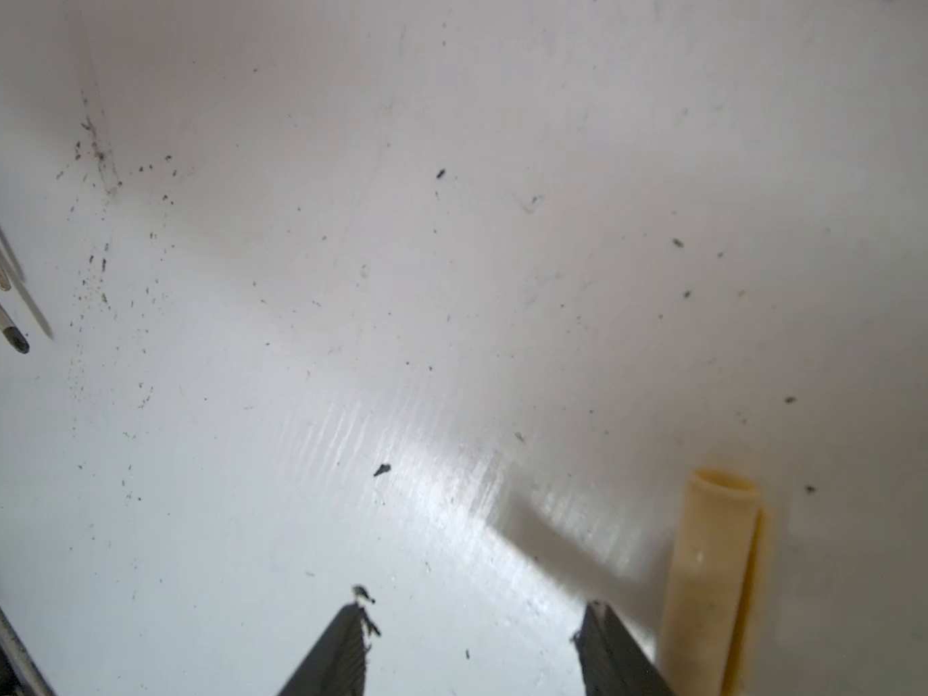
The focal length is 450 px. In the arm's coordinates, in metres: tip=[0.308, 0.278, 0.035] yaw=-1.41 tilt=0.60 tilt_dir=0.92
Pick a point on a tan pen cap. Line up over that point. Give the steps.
Tan pen cap: at (712, 594)
Going straight down, the gripper lands at: (513, 570)
Gap right in the picture ≈ 0.046 m
Gap up in the picture ≈ 0.008 m (measured parallel to the ground, though from here the point appears below the landing spot)
Picture right, in the arm's axes = (cos(yaw), sin(yaw)) = (cos(-1.41), sin(-1.41)) = (0.160, -0.987)
Picture up, in the arm's axes = (-sin(yaw), cos(yaw)) = (0.987, 0.160)
Move = gap right × picture right + gap up × picture up = 0.046 × (0.160, -0.987) + 0.008 × (0.987, 0.160) = (0.015, -0.044) m
Target = tip + move = (0.308, 0.278) + (0.015, -0.044) = (0.323, 0.234) m
Length of the move = √(0.015² + (-0.044)²) = 0.046 m
Lined up before the move (within 0.02 m)? 0.046 ≥ 0.02, so no
